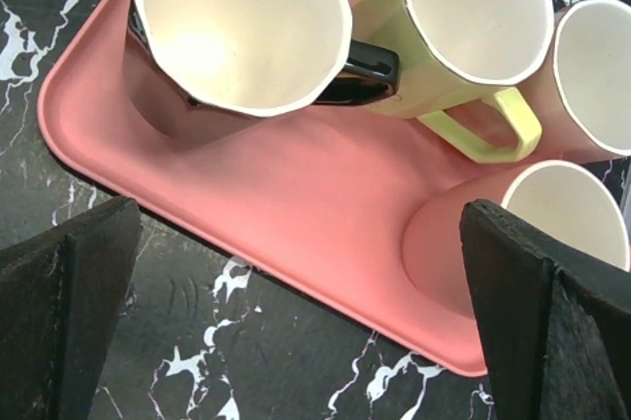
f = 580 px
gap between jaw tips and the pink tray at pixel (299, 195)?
Close to 18.0 cm.

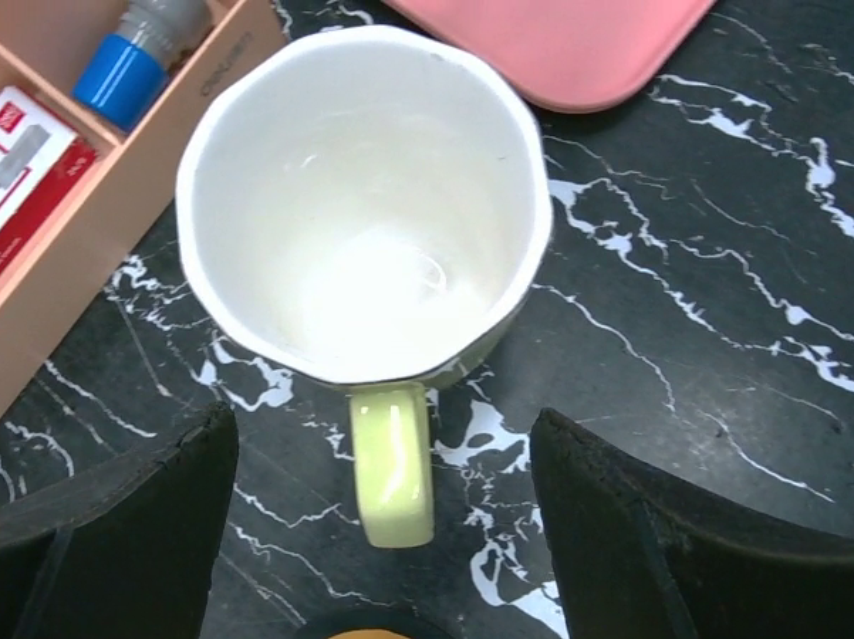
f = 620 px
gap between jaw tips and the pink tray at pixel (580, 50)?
Close to 18.9 cm.

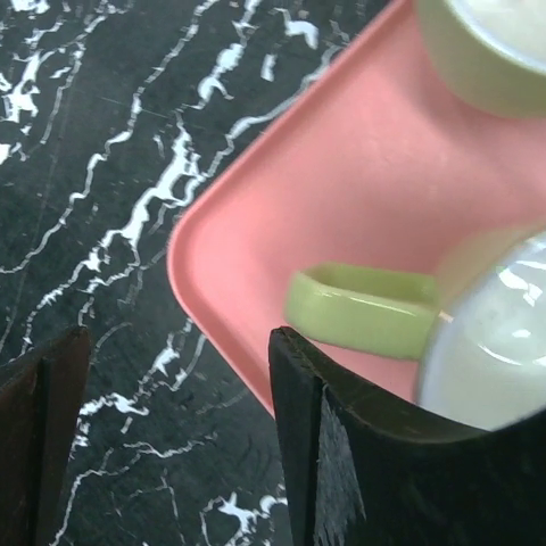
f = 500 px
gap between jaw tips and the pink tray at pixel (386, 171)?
Close to 12.1 cm.

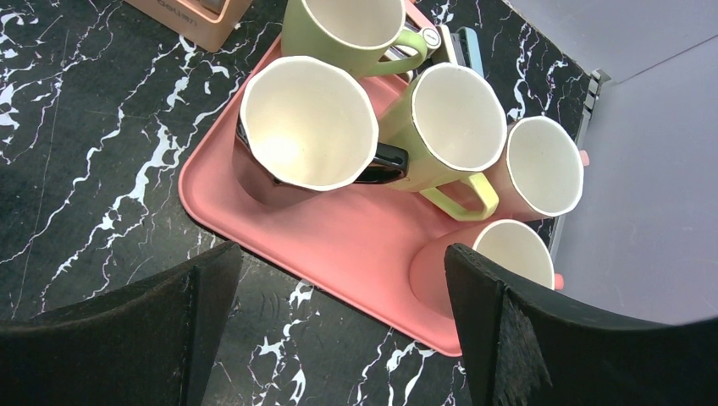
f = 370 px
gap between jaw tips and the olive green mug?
Close to 24.3 cm.

